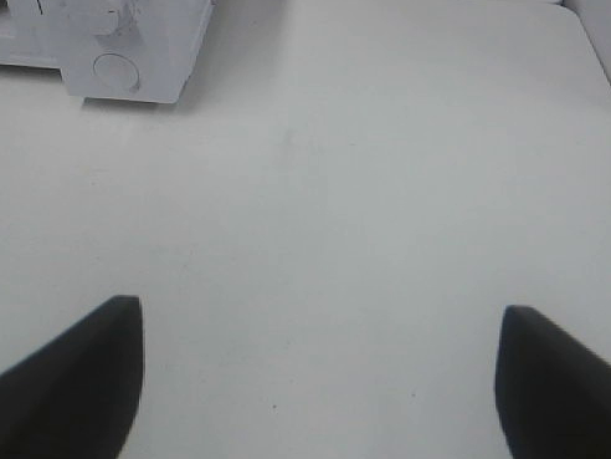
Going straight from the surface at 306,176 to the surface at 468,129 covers 15.4cm.
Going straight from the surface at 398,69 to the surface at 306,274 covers 25.1cm.
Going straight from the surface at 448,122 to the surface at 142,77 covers 26.2cm.
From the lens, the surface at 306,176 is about 49.2cm away.
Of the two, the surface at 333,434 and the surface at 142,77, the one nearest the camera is the surface at 333,434.
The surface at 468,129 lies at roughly 53.3cm from the camera.
